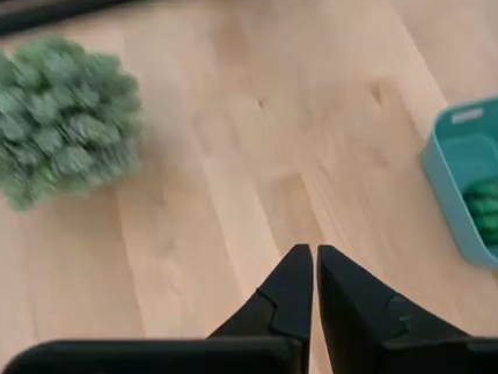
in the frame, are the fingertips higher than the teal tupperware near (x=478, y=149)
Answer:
No.
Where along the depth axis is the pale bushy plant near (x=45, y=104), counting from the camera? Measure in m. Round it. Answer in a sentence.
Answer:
The camera's distance to the pale bushy plant near (x=45, y=104) comes out to 0.27m.
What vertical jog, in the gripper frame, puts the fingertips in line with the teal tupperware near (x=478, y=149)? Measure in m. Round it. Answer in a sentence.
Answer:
The gripper's vertical error to the teal tupperware near (x=478, y=149), expressed in its own frame, is 0.03m down.
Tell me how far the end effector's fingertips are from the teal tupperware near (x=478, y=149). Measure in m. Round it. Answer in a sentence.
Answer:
The distance separating the teal tupperware near (x=478, y=149) from the fingertips is 0.35m.
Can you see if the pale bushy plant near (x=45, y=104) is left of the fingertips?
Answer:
yes
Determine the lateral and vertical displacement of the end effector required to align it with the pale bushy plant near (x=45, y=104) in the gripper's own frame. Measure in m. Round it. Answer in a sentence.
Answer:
In the end effector's frame, pointing the fingers straight at the pale bushy plant near (x=45, y=104) calls for a shift of 0.18m left and 0.03m up.
